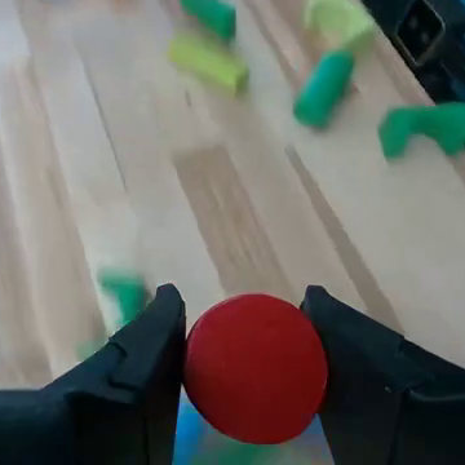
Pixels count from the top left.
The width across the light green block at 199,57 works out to 3.2 cm.
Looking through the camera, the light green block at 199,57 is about 36.8 cm away.
